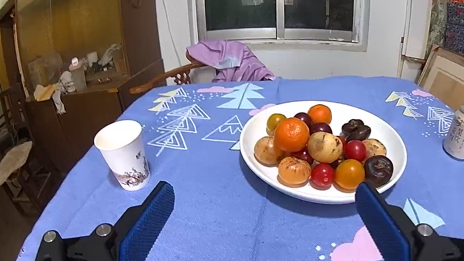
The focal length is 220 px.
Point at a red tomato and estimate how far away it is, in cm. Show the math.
Position in the image: (322, 173)
Edge pixels: (320, 188), (324, 163)
Size in pixels = sqrt((324 - 320)^2 + (188 - 163)^2) = 25 px
Physical size ≈ 3.1 cm
Depth = focal length * physical size / size in pixels = 220 * 3.1 / 25 = 27.3 cm
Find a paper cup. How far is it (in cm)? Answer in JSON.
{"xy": [134, 171], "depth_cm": 26.3}
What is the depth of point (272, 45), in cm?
138.2
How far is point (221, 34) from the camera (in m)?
1.452
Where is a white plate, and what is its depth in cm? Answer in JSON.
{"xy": [342, 113], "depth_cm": 41.6}
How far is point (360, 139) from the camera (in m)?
0.315
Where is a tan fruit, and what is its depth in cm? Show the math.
Position in the image: (324, 147)
Edge pixels: (307, 143), (342, 152)
Size in pixels = sqrt((342 - 307)^2 + (152 - 143)^2) = 36 px
Physical size ≈ 4.5 cm
Depth = focal length * physical size / size in pixels = 220 * 4.5 / 36 = 27.5 cm
